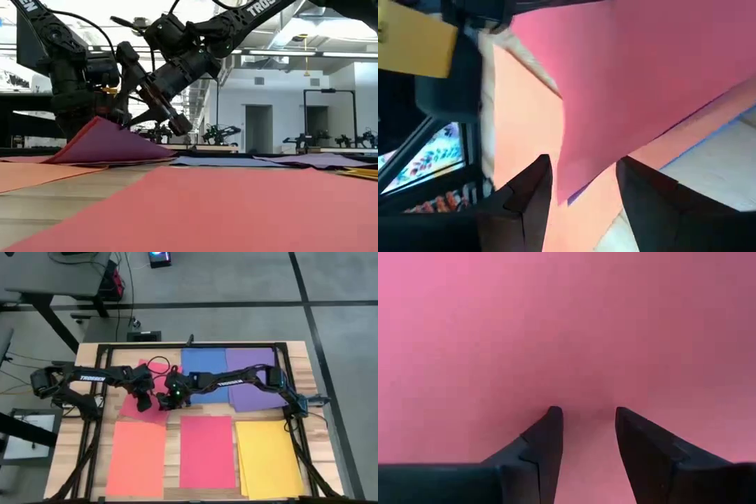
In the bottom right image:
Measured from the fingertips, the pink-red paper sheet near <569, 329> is 1.7 inches away.
